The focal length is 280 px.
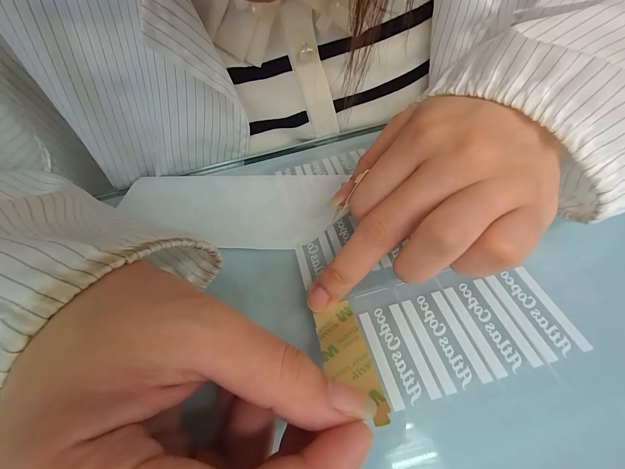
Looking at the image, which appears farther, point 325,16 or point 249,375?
point 325,16

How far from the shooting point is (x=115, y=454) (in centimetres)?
6.0

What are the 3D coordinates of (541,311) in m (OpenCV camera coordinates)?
(0.103, 0.035, 0.126)

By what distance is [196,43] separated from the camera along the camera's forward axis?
157 millimetres

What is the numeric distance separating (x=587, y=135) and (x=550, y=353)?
0.305 feet

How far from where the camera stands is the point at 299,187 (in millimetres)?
200

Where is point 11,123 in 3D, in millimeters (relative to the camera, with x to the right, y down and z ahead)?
(-183, -67, 170)

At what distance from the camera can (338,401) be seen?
86 mm

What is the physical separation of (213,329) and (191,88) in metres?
0.17

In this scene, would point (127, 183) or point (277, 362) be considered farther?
point (127, 183)

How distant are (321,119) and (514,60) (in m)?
0.13

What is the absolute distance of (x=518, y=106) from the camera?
0.12 meters

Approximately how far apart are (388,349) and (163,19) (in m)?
0.20

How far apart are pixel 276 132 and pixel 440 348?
0.607 ft

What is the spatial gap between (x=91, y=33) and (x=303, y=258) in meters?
0.17

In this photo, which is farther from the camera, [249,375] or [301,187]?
[301,187]

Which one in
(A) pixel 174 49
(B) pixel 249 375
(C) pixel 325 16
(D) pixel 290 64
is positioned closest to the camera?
(B) pixel 249 375

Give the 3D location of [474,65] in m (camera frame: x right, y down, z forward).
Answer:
(0.081, -0.084, 0.139)

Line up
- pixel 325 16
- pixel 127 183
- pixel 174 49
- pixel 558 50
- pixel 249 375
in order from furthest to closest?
pixel 127 183, pixel 325 16, pixel 174 49, pixel 558 50, pixel 249 375

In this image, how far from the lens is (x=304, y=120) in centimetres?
22.1

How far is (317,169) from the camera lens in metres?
0.21

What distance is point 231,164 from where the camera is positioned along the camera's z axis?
23.7 centimetres

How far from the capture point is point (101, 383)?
0.07 meters
